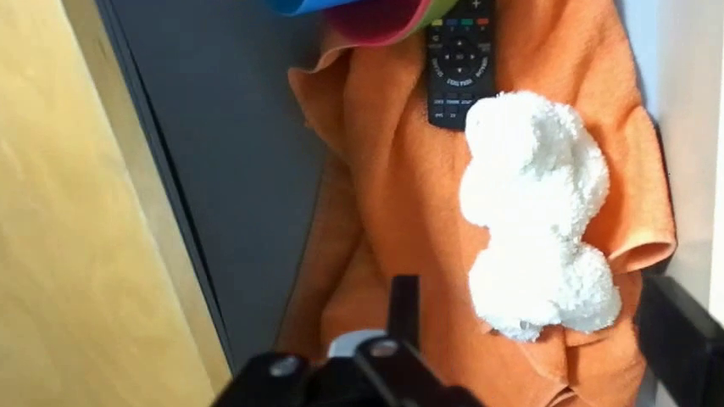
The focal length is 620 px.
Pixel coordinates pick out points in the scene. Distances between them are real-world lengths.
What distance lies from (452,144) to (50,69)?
0.827ft

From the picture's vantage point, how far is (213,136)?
429mm

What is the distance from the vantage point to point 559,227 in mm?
383

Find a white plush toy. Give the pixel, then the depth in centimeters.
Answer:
(537, 217), 38.6 centimeters

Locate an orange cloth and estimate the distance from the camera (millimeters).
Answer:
(410, 217), 460 millimeters

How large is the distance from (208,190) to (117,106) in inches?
4.36

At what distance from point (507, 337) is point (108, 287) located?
0.845 feet

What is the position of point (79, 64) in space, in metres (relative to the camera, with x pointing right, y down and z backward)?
(-0.133, -0.065, -0.311)

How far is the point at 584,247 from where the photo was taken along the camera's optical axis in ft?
1.297

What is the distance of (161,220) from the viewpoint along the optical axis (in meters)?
0.348

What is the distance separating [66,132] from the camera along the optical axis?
1.079 ft

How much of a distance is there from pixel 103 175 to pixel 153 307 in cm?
7.9

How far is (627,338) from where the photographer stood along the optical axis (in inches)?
15.90

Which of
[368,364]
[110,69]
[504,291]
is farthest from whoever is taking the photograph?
[504,291]

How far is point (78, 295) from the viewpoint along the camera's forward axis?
0.373m

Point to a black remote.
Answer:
(461, 64)

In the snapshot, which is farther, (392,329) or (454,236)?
(454,236)

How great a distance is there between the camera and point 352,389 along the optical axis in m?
0.116

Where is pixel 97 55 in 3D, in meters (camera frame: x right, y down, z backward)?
(-0.127, -0.071, -0.317)

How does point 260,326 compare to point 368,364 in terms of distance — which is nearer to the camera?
point 368,364
